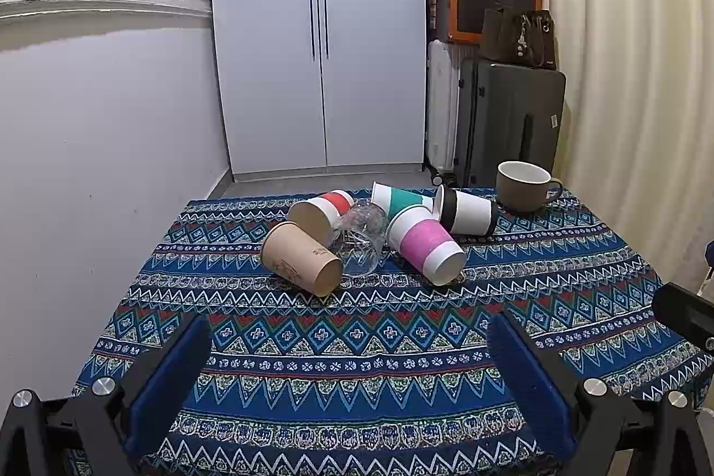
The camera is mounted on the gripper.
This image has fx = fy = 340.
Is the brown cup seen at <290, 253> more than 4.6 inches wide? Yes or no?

no

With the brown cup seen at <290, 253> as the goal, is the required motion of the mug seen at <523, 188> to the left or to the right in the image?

left

